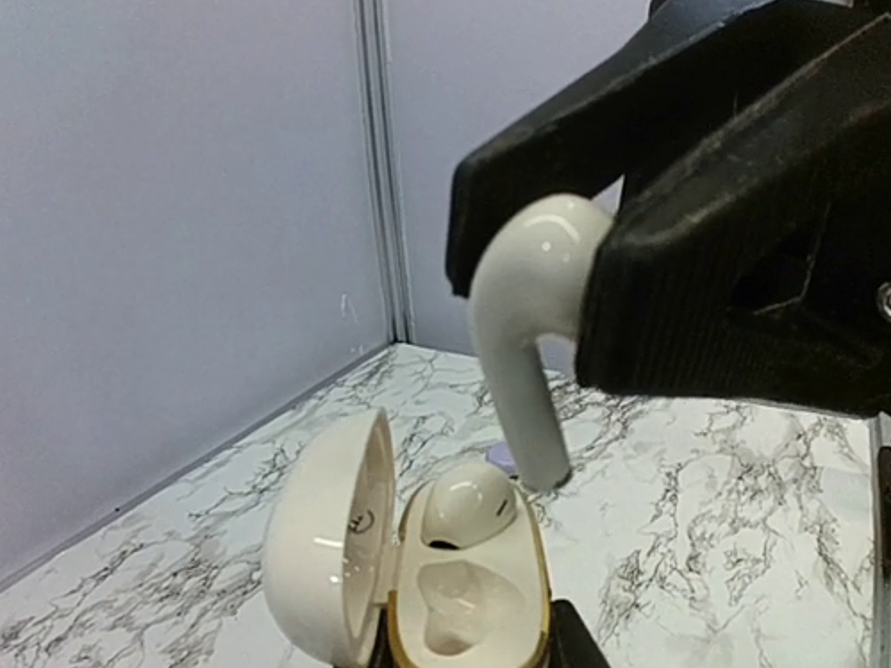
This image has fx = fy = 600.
Operator: How wide must the gripper open to fit around the earbud at (474,506) (inches)?
Robot: 0.6
Operator: Where along the depth axis is the earbud at (474,506), counting from the camera (inches)?
Robot: 3.7
Operator: What distance separates the cream pebble-shaped charging case at (468,609) from the camera (inches)?
Robot: 3.1
Operator: What's the 3D distance the cream pebble-shaped charging case at (468,609) to the earbud at (474,506) (inches)?
Robot: 0.7
